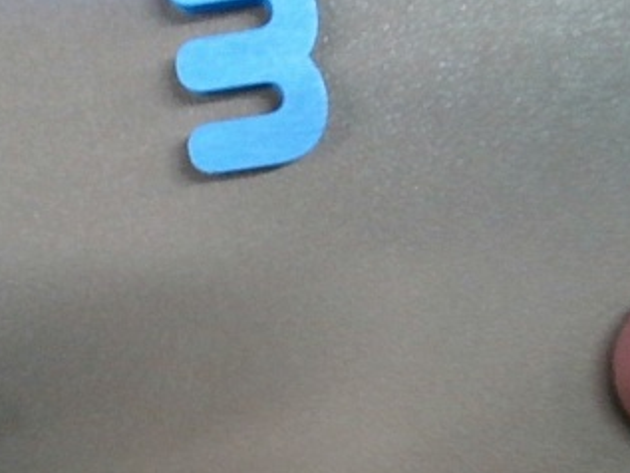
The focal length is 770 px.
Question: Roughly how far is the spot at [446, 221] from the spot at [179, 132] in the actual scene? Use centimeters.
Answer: About 5.1 centimeters.

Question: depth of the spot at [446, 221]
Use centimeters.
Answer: About 14.5 centimeters.

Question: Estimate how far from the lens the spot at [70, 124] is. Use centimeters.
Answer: About 13.7 centimeters.

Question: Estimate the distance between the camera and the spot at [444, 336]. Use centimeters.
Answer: About 14.7 centimeters.

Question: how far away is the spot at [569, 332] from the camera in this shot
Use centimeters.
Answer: About 14.9 centimeters.

